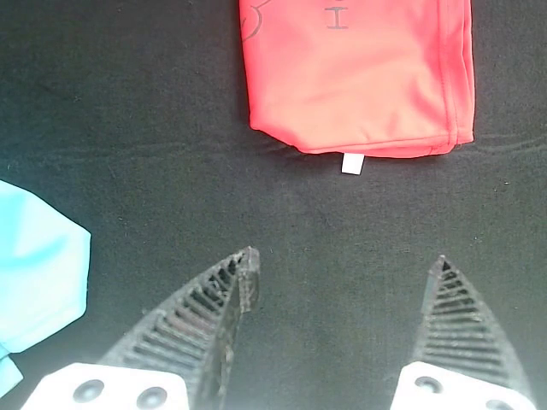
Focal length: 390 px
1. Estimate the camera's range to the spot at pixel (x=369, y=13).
11.0 inches
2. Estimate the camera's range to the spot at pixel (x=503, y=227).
12.2 inches
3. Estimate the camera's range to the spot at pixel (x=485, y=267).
12.2 inches
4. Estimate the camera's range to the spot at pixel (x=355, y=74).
11.0 inches
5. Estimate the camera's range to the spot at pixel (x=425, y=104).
11.1 inches
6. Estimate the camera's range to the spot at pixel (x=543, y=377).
12.3 inches
